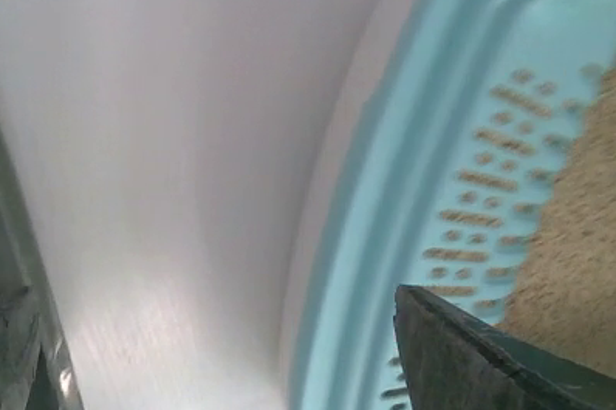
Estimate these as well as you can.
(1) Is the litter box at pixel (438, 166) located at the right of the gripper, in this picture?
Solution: yes
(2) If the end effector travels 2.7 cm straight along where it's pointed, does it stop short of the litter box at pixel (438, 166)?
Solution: yes
